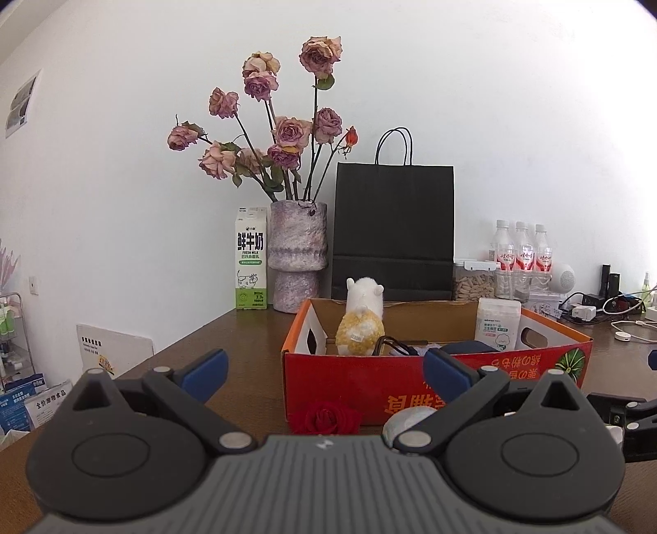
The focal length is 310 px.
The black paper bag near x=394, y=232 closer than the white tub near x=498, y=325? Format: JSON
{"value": false}
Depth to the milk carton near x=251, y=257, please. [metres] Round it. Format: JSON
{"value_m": 0.67}
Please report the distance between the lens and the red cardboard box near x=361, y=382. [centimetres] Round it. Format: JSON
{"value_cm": 24}
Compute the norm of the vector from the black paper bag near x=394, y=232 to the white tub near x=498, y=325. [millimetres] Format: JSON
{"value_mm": 300}
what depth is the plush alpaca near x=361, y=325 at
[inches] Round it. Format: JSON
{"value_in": 13}
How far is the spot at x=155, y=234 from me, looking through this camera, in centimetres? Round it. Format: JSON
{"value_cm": 79}
